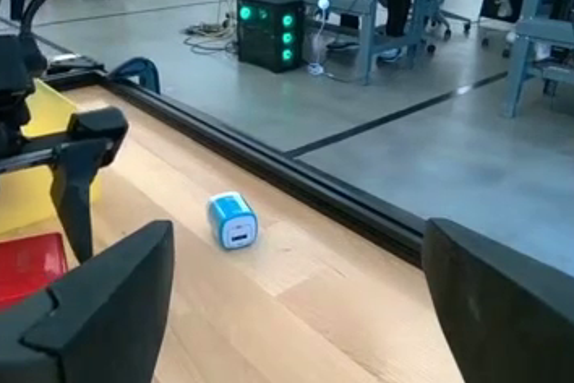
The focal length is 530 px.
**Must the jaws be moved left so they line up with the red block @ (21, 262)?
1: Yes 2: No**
1

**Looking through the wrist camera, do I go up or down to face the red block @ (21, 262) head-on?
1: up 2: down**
2

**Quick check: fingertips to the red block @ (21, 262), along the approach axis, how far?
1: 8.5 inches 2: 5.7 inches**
2

